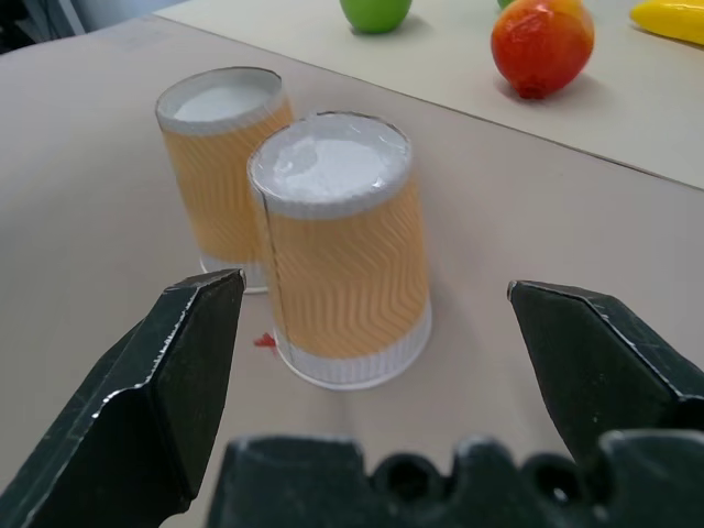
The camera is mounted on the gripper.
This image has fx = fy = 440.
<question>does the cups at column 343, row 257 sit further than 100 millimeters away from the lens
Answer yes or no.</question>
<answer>yes</answer>
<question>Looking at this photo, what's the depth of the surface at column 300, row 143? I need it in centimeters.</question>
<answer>Roughly 15.4 centimeters from the viewpoint.</answer>
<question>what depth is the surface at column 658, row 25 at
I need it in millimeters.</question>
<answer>About 382 millimeters.</answer>
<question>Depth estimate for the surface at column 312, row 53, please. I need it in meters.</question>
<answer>Roughly 0.457 meters from the viewpoint.</answer>
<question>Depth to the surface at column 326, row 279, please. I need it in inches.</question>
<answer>That's 5.8 inches.</answer>
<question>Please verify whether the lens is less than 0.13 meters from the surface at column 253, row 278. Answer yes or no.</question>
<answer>no</answer>
